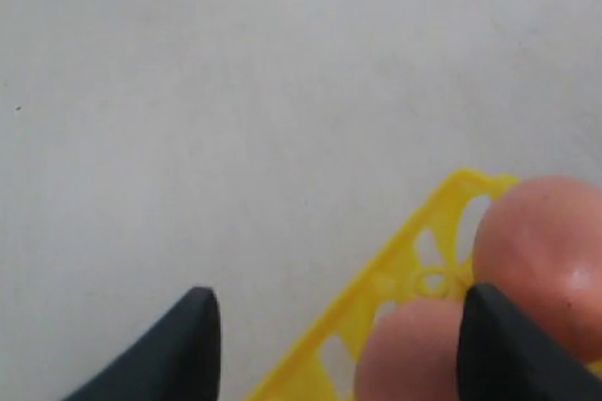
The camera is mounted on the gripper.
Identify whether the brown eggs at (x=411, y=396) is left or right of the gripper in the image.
right
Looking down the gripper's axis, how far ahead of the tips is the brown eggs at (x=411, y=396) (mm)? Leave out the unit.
9
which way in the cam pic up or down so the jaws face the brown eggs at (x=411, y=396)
down
